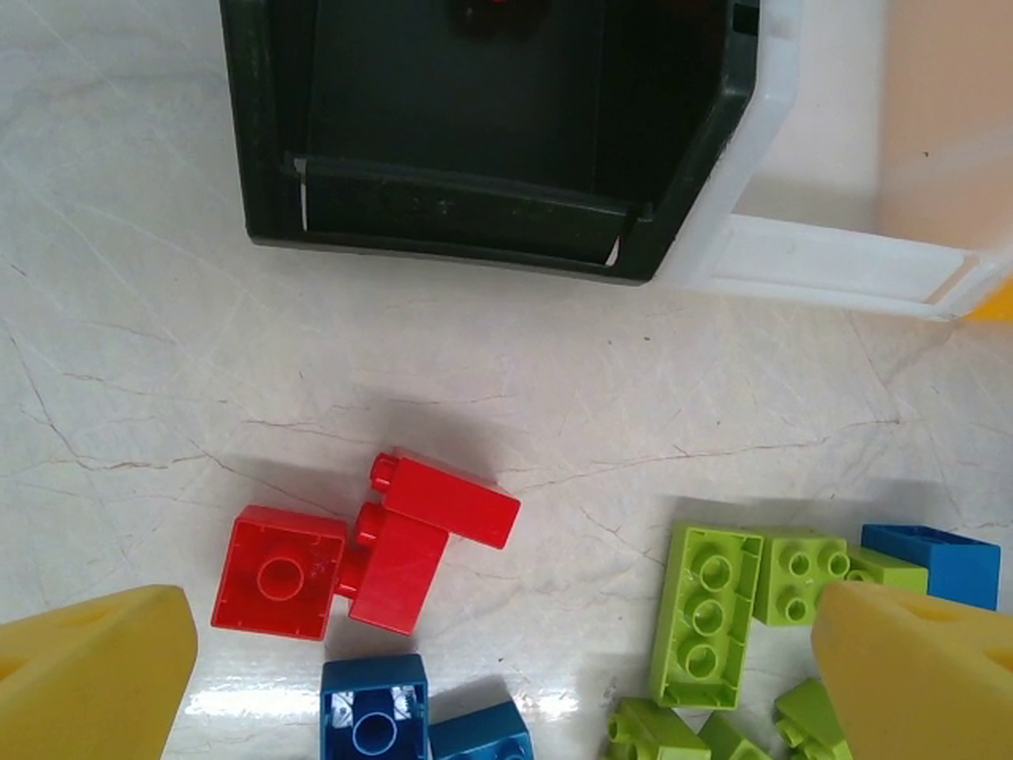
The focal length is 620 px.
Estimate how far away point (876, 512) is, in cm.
25.1
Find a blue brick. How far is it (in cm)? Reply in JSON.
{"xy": [961, 562], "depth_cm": 22.3}
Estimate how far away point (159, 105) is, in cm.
19.0
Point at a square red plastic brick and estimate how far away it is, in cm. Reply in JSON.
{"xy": [279, 577], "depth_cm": 17.9}
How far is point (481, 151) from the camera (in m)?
0.21
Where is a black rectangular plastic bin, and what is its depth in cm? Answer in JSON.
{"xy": [532, 133], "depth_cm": 21.4}
